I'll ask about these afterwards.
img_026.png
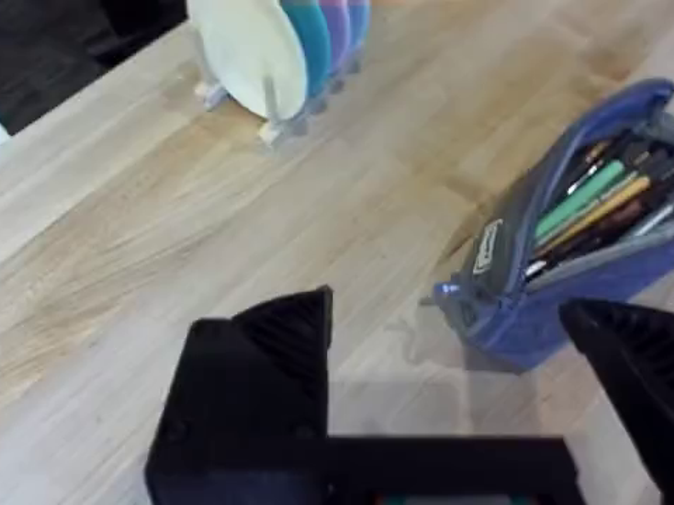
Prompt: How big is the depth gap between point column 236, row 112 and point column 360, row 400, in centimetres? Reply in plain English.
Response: It's 8.3 centimetres deeper.

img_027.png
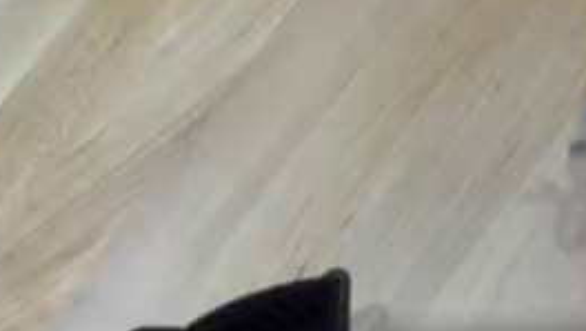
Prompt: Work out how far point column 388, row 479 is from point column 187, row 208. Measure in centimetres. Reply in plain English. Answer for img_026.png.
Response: About 33.4 centimetres, straight-line.

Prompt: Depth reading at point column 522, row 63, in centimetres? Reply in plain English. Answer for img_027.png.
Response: Its depth is about 36.4 centimetres.

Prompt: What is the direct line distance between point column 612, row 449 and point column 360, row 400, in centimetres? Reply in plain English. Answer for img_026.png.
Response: 16.9 centimetres or so.

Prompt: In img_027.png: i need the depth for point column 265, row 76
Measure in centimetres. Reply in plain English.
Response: 38.9 centimetres or so.

